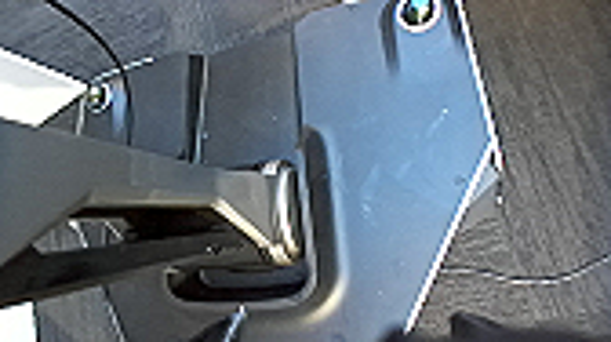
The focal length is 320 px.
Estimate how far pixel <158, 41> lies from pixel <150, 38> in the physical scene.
0.030 m
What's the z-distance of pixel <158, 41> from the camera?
0.904 m
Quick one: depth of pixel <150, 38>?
0.913 m
